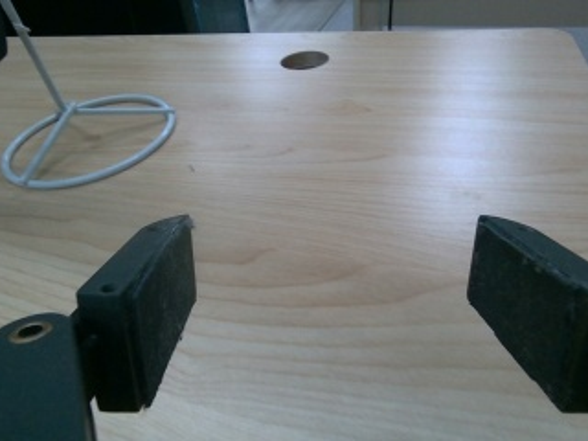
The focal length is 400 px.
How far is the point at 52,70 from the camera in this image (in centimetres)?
46.5

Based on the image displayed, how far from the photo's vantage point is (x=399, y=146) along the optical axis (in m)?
0.271

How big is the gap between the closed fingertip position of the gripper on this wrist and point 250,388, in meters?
0.083

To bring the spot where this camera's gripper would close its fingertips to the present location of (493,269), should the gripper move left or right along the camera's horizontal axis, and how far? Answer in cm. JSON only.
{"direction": "right", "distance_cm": 3.4}

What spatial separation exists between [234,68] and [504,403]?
1.207ft

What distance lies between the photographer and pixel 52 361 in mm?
57

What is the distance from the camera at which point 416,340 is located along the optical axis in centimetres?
16.8

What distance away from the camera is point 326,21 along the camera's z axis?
246.0 cm

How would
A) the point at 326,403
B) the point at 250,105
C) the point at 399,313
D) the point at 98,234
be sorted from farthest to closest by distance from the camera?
the point at 250,105 → the point at 98,234 → the point at 399,313 → the point at 326,403

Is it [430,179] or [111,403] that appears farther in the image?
[430,179]

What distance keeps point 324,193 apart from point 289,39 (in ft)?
0.924

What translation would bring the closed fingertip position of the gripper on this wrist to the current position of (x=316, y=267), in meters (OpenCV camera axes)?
(0.001, 0.017, 0.091)

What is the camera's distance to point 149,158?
295 millimetres

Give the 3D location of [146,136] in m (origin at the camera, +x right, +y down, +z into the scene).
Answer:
(-0.118, -0.067, 0.320)

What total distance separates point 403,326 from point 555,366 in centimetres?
10.5

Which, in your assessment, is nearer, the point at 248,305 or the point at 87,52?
the point at 248,305

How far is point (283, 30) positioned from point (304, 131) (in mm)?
2410

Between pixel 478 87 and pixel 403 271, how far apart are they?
206 mm

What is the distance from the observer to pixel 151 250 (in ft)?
0.263

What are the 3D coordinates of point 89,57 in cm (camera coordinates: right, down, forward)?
(-24.8, -19.7, 48.4)

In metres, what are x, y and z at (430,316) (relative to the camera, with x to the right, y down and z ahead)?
(0.060, 0.043, 0.175)

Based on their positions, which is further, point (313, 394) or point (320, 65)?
point (320, 65)

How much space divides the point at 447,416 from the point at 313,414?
49 millimetres

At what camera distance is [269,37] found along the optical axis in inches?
18.19

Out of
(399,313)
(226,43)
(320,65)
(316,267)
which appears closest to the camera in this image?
(399,313)

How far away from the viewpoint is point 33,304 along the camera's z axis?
0.675 feet

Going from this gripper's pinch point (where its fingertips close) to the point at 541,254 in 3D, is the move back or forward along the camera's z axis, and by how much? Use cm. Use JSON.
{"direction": "back", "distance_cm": 3.6}
